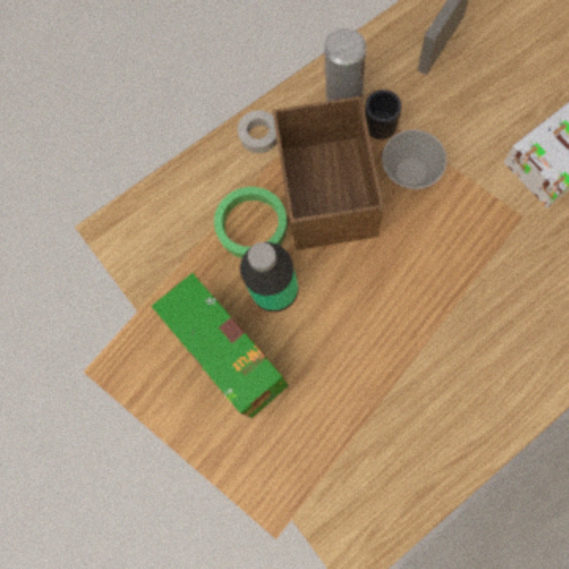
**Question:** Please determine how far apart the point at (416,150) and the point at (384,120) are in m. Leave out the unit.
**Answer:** 0.066

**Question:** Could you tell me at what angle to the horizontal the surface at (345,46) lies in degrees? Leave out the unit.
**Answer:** 0

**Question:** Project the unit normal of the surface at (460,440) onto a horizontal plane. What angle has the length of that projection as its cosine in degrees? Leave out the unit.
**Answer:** 90

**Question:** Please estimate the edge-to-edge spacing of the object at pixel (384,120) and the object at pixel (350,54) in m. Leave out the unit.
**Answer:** 0.014

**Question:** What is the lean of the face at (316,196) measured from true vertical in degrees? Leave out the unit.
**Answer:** 90

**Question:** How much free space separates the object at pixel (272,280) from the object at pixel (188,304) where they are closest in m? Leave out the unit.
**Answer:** 0.037

